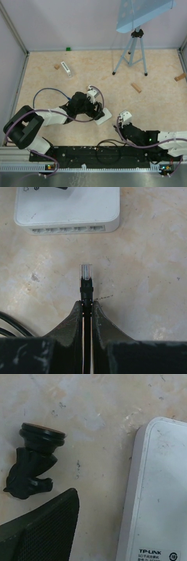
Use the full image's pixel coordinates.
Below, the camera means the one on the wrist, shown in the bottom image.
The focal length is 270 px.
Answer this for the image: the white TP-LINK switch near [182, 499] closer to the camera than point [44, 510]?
no
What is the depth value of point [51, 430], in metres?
Looks like 0.15 m.
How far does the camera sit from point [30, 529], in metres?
I'd estimate 0.10 m.
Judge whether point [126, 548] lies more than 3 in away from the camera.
yes
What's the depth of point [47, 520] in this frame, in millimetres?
Approximately 111 mm.
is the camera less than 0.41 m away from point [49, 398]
yes
